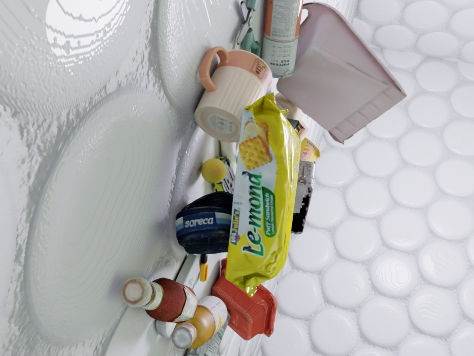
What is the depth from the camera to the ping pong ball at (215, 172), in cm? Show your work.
Edges: (200, 171), (226, 171)
Physical span parallel to the image plane: about 4.1 cm
Span in the image = 226 - 200 = 26 px
Focal length: about 450 px
Depth = focal length * physical span / span in the image = 450 * 4.1 / 26 = 71.0 cm
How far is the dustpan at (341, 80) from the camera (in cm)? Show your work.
Edges: (303, 4), (390, 108)
Physical span parallel to the image plane: about 29.0 cm
Span in the image = sqrt((390 - 303)^2 + (108 - 4)^2) = 136 px
Depth = focal length * physical span / span in the image = 450 * 29.0 / 136 = 96.0 cm
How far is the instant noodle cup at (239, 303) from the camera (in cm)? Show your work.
Edges: (212, 285), (272, 331)
Physical span parallel to the image plane: about 17.1 cm
Span in the image = sqrt((272 - 212)^2 + (331 - 285)^2) = 76 px
Depth = focal length * physical span / span in the image = 450 * 17.1 / 76 = 101.3 cm
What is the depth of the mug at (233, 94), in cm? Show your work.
Edges: (247, 51), (206, 133)
Physical span parallel to the image plane: about 12.8 cm
Span in the image = sqrt((247 - 206)^2 + (133 - 51)^2) = 92 px
Depth = focal length * physical span / span in the image = 450 * 12.8 / 92 = 62.6 cm
